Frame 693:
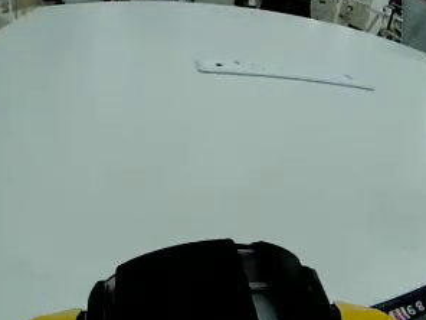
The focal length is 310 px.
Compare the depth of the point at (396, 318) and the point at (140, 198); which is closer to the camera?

point at (396, 318)

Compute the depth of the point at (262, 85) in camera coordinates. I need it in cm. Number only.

36.8

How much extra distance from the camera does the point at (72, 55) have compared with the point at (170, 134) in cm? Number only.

12.9

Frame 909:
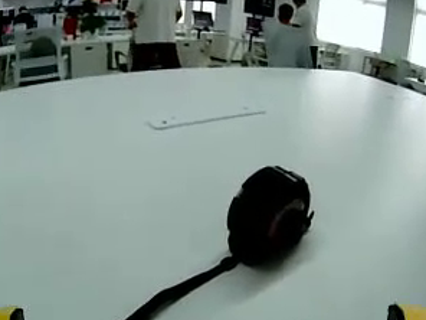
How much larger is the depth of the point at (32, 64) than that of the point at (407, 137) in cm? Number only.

175.9

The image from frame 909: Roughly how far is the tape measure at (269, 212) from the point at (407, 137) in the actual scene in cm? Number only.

62.9

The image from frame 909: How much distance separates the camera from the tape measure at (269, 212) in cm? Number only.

25.6

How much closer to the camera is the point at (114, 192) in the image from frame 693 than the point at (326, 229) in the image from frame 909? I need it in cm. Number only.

13.0

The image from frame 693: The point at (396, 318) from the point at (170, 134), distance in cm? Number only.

22.4

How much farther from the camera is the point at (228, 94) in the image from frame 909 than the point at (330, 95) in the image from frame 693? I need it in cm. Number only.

45.7

